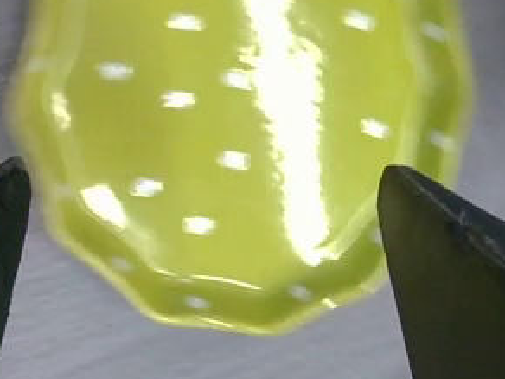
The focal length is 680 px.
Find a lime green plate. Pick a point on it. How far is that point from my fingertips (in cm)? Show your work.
Where the fingertips would meet: at (209, 173), depth ~ 14.9 cm
Lime green plate: at (244, 44), depth ~ 28.3 cm
Forward = object depth - fingertip depth = 28.3 - 14.9 = 13.4 cm
Right of the fingertips ~ 1.2 cm
Down from the fingertips ~ -3.7 cm
Distance = sqrt(forward**2 + right**2 + down**2) = sqrt(13.4**2 + 1.2**2 + (-3.7)**2) = 14.0 cm
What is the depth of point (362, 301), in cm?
31.9
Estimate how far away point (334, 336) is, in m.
0.32
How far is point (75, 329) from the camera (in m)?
0.28
